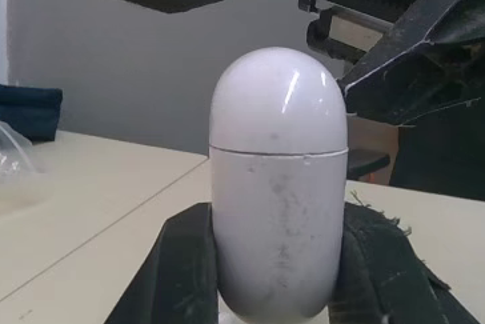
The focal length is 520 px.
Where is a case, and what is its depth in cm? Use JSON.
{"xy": [275, 188], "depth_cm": 7.5}
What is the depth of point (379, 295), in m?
0.066
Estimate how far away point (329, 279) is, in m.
0.079
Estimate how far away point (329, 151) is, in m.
0.077
